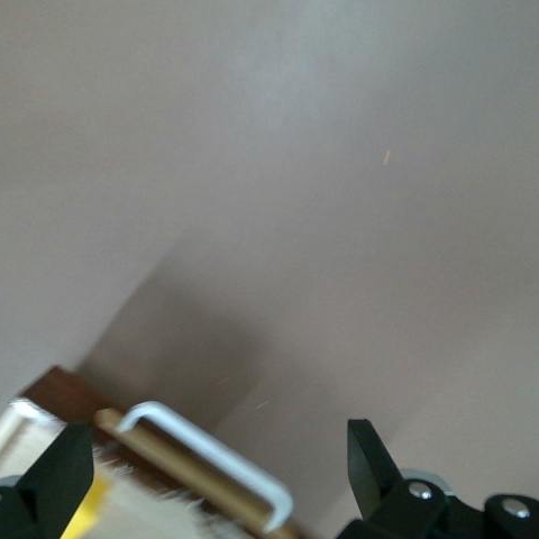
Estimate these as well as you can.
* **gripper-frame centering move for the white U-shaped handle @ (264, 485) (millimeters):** right by 26, then down by 152
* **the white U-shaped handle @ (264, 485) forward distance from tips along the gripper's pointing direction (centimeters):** 19.7
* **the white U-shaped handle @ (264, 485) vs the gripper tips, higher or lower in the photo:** lower
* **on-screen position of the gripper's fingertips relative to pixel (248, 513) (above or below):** above
